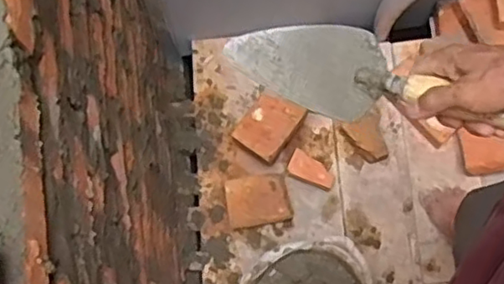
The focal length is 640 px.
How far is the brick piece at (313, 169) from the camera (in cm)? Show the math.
Endpoints: (288, 161), (334, 183)
Real size ≈ 10.7 cm
Size in the image = √((334 - 288)² + (183 - 161)²) = 51 px
Distance from the camera = focal length × real size / size in the image = 640 × 10.7 / 51 = 134.3 cm
